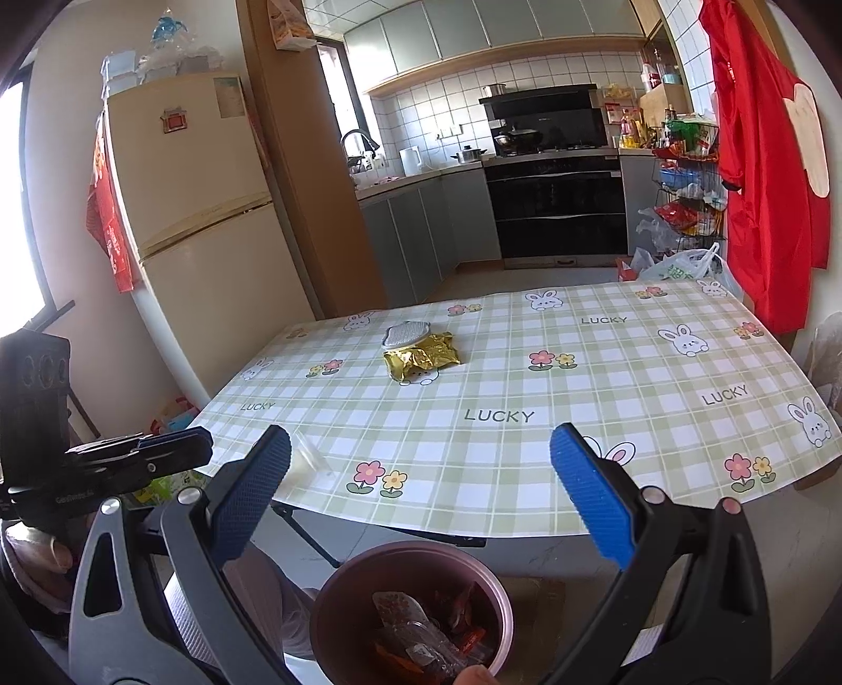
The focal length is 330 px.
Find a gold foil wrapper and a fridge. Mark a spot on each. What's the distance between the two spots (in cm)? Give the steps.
Gold foil wrapper: at (431, 353), depth ≈ 55.8 cm
Fridge: at (217, 284), depth ≈ 74.8 cm
Difference in the image plane ≈ 59.7 cm
Depth difference = 74.8 - 55.8 = 19.0 cm
Straight-line distance = sqrt(difference in the image plane^2 + depth difference^2) = sqrt(59.7^2 + 19.0^2) = 62.7 cm
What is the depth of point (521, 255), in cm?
215.2
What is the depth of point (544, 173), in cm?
176.1
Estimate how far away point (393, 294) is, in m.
1.60
